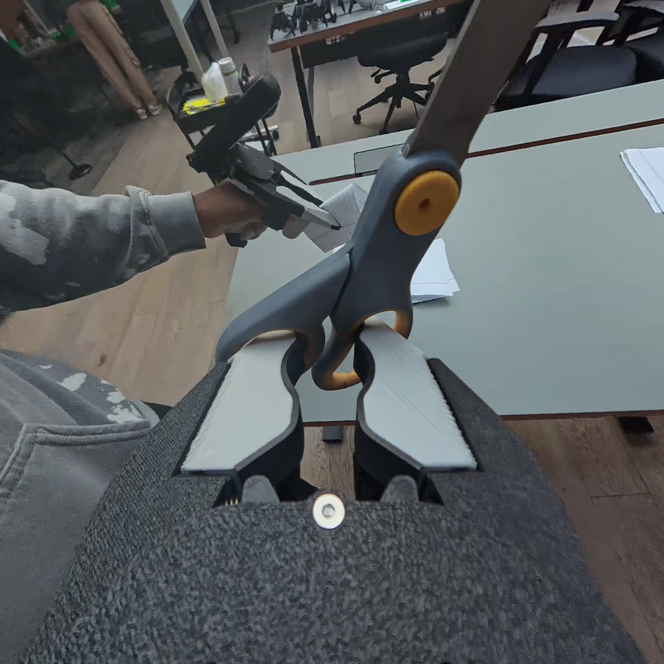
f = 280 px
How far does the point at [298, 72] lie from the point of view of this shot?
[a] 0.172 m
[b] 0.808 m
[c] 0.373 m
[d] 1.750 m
d
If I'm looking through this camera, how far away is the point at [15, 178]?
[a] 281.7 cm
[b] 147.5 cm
a
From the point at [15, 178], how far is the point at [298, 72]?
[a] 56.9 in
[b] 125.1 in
b
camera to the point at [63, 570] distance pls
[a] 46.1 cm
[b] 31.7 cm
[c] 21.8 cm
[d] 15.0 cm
d
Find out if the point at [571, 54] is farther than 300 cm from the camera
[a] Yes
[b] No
b
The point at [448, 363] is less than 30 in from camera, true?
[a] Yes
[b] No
a
